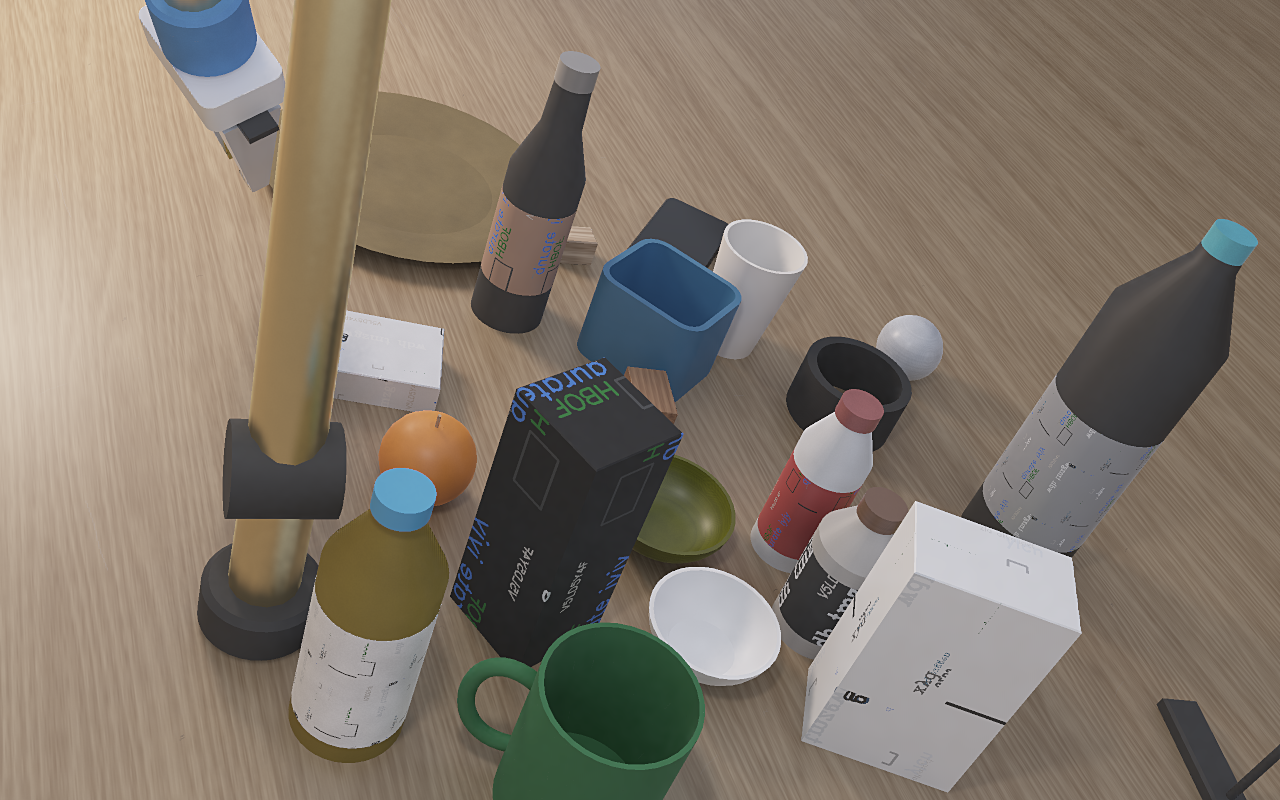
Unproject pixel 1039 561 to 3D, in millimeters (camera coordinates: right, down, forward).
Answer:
(235, 95, 749)

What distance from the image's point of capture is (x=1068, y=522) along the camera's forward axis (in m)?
0.95

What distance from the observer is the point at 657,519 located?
3.017 ft

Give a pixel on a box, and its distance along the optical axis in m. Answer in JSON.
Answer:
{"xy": [561, 507], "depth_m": 0.703}

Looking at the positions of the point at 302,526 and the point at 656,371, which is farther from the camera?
the point at 656,371

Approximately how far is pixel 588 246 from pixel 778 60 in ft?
1.96

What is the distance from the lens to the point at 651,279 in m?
1.07

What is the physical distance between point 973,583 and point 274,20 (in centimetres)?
93.8

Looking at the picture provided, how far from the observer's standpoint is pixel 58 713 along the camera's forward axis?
2.231 ft

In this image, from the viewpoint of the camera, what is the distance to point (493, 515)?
0.75 meters

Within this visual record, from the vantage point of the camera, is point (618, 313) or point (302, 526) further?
point (618, 313)

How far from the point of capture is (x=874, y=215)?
53.87 inches

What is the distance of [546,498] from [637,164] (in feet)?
2.16

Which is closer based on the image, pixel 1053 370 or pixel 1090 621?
pixel 1090 621

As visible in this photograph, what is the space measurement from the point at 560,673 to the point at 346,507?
217 mm

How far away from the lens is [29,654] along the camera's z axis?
2.297ft

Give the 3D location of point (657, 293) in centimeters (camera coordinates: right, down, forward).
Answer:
(1.5, -9.0, 107.9)

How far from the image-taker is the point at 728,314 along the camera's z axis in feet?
3.32
